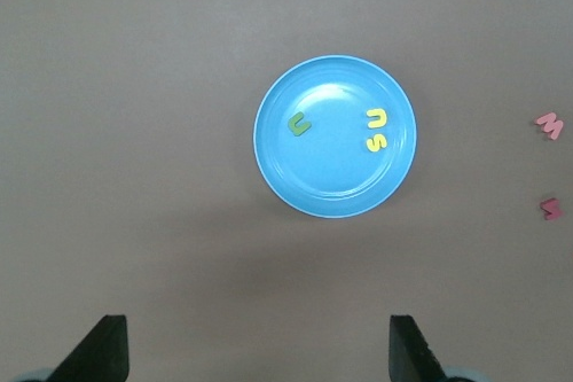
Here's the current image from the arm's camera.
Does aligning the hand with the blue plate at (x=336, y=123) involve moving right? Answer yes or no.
yes
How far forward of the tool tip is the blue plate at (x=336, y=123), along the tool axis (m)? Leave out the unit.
0.398
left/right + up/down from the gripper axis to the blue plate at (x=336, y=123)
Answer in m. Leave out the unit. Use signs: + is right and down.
0.070, -0.069
